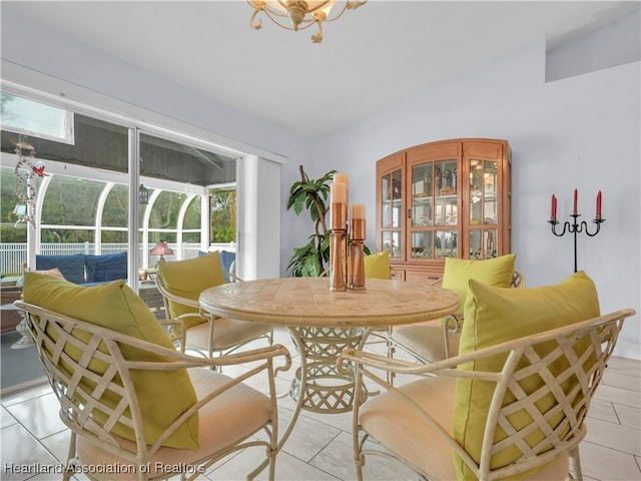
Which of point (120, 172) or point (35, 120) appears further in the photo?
point (120, 172)

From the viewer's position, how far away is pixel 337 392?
5.69 feet

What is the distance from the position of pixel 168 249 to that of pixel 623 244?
4.06 metres

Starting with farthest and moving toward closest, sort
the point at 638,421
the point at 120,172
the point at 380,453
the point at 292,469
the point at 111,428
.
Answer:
1. the point at 120,172
2. the point at 638,421
3. the point at 292,469
4. the point at 380,453
5. the point at 111,428

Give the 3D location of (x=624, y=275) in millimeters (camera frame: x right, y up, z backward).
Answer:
(2622, -298, -2764)

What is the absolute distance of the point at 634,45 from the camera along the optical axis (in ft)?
9.46

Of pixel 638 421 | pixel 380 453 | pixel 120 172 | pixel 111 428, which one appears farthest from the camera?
pixel 120 172

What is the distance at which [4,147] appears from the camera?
2.10m

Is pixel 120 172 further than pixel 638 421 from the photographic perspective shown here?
Yes

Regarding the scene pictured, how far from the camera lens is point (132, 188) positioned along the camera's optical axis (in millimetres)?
2709

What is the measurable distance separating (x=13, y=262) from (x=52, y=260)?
21cm

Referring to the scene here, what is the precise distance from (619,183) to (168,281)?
367 cm

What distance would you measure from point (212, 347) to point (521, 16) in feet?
11.4

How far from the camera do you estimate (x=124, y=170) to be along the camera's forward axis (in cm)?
269

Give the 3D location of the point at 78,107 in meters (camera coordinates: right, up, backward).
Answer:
(-1.76, 0.96, -2.33)

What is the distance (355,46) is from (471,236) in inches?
78.4

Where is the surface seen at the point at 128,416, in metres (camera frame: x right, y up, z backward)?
(-0.47, -0.43, -0.78)

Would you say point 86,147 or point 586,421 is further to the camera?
point 86,147

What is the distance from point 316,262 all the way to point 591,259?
2.60 meters

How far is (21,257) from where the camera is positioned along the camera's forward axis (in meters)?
2.19

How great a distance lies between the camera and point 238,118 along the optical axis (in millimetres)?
3465

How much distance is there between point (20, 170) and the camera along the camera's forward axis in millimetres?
2182

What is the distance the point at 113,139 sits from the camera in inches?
102
